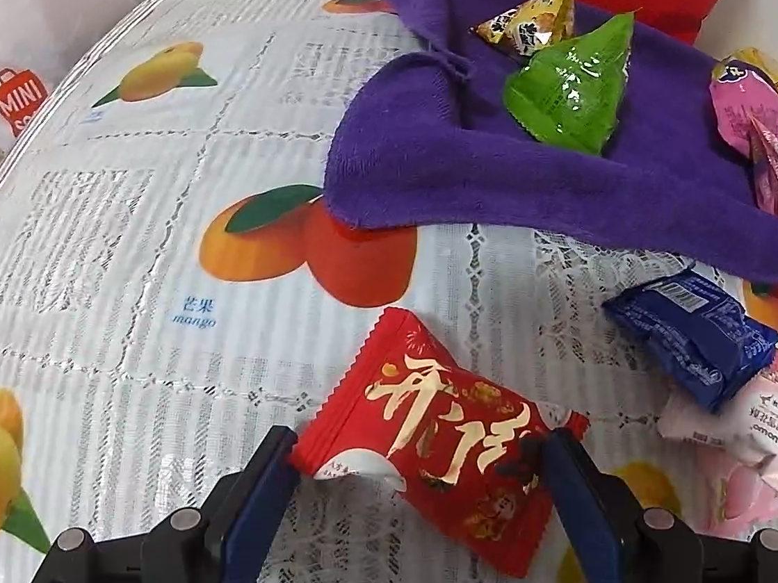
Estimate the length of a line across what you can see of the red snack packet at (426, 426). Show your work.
True size: about 6.3 cm
Endpoints: (339, 383), (538, 482)
Apparent size = sqrt((538 - 339)^2 + (482 - 383)^2) = 222 px
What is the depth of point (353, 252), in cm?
15.1
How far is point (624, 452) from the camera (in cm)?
13.1
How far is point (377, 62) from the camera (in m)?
0.21
